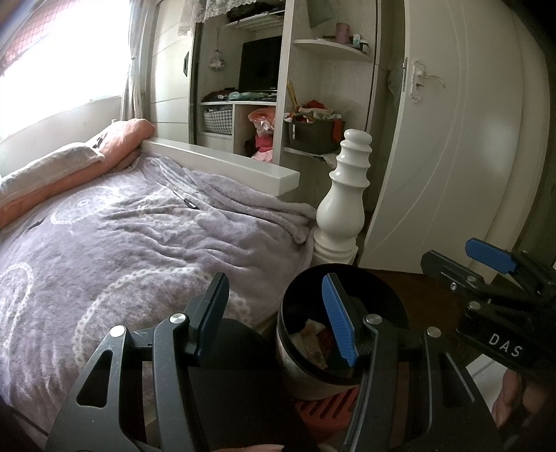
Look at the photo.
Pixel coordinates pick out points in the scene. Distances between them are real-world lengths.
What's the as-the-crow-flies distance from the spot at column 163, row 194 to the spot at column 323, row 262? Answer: Between the spot at column 163, row 194 and the spot at column 323, row 262, the distance is 45.6 centimeters.
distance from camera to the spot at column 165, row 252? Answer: The estimated depth of the spot at column 165, row 252 from the camera is 34.3 centimeters.
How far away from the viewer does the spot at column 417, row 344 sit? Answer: The z-distance from the camera to the spot at column 417, row 344 is 6.2 centimeters.
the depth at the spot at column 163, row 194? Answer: From the viewpoint of this photo, the spot at column 163, row 194 is 53.9 centimeters away.
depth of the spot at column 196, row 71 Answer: The spot at column 196, row 71 appears at a camera distance of 114.6 centimeters.
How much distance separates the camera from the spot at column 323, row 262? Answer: The spot at column 323, row 262 appears at a camera distance of 40.6 centimeters.
